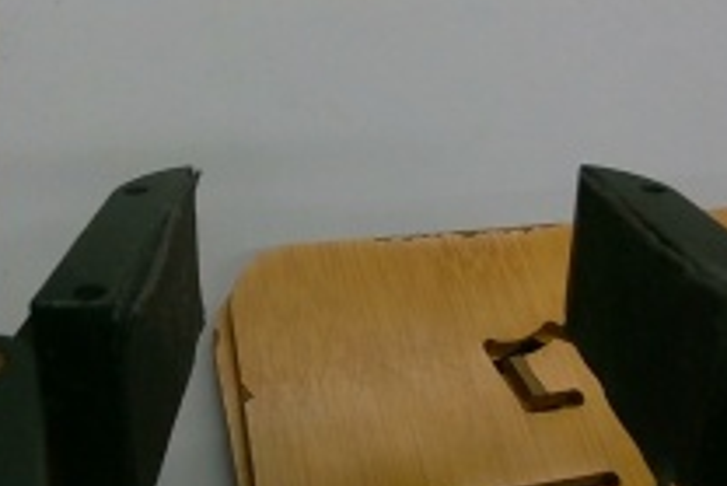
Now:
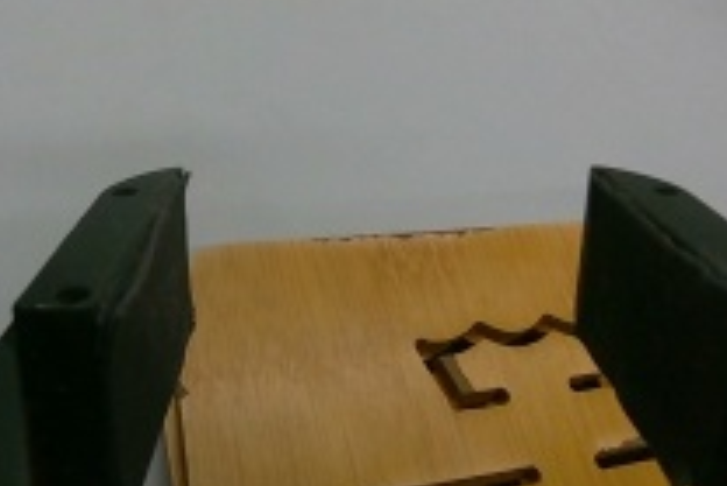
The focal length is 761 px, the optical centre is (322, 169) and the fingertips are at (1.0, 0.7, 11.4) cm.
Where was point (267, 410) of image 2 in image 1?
[333, 414]
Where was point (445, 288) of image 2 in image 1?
[512, 286]
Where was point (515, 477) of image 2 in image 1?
[592, 483]
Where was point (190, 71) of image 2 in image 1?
[243, 75]
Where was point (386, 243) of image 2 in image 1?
[449, 240]
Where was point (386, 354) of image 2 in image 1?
[453, 356]
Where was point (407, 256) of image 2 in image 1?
[472, 255]
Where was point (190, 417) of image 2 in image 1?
[255, 421]
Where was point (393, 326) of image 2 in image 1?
[459, 327]
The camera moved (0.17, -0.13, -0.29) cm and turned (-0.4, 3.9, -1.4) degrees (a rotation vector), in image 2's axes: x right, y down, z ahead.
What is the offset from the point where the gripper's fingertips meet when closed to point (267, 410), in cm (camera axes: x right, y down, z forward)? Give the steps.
Match in image 1: (333, 414)
Lens distortion: small
Without the rotation = (333, 414) rotated by (0.4, -3.9, 1.4) degrees = (275, 408)
Disparity in x = 275 − 267 = 8 px, too small to triangulate
Depth ≈ 13.8 cm
Right of the camera = (x − centre x) × depth / focal length = (267 − 322) × 13.8 / 761 = -1.0 cm
Down from the camera = (y − centre y) × depth / focal length = (410 − 169) × 13.8 / 761 = 4.4 cm
From the fingertips = (right, down, depth) − fingertips = (-1.0, 4.4, 13.8) − (1.0, 0.7, 11.4) = (-2.0, 3.7, 2.4) cm
Between the fingers? no
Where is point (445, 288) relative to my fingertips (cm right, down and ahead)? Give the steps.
Match in image 1: (512, 286)
Lens distortion: small
Without the rotation = (512, 286) rotated by (0.4, -3.9, 1.4) degrees = (455, 283)
Disparity in x = 455 − 445 = 10 px
Pixels from centre = 455 − 322 = 133 px
Depth = (focal length × move right − pixels from centre × move ahead) / disparity = (761 × 0.17 − 133 × (-0.29)) / 10 = (129.37 − (-38.57)) / 10 = 167.94 / 10 = 16.8 cm
Right of the camera = (x − centre x) × depth / focal length = (445 − 322) × 16.8 / 761 = 2.7 cm
Down from the camera = (y − centre y) × depth / focal length = (288 − 169) × 16.8 / 761 = 2.6 cm
From the fingertips = (right, down, depth) − fingertips = (2.7, 2.6, 16.8) − (1.0, 0.7, 11.4) = (1.7, 1.9, 5.4) cm
Between the fingers? no
